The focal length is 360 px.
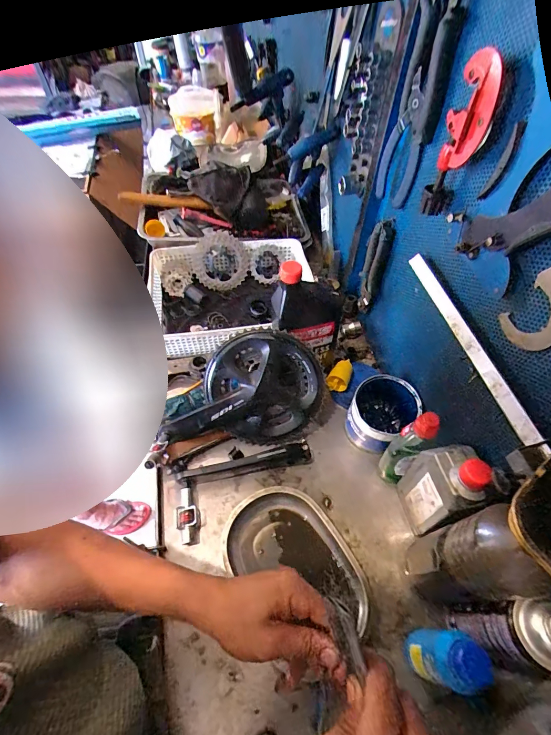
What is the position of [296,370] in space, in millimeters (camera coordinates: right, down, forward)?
(33, 5, 573)

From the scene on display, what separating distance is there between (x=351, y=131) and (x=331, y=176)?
169 mm

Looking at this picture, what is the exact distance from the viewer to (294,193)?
2.935 ft

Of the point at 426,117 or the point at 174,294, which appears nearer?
the point at 426,117

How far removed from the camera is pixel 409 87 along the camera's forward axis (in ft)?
1.48

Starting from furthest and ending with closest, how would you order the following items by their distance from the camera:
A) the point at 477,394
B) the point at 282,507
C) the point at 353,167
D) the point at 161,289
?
the point at 161,289 → the point at 353,167 → the point at 282,507 → the point at 477,394

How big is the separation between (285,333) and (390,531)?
1.095 ft

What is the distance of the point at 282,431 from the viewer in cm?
60.2

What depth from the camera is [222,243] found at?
0.77 m

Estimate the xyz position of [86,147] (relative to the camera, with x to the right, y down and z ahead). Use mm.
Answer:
(-784, -912, 1477)

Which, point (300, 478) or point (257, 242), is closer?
point (300, 478)

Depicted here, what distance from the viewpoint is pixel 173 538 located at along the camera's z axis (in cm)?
50.9

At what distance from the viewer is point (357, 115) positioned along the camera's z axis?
558 mm

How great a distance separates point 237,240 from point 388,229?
36.0 centimetres

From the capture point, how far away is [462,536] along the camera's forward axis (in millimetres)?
355

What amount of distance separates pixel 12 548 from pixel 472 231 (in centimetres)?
55.2

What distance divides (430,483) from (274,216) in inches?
28.92

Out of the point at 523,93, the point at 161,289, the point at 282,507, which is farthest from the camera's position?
the point at 161,289

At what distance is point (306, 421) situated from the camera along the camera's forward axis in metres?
0.60

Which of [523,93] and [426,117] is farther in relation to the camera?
[426,117]

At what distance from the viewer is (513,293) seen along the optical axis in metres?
0.35

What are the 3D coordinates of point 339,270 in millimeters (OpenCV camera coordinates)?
(143, -217, 797)

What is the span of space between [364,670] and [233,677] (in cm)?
27.0
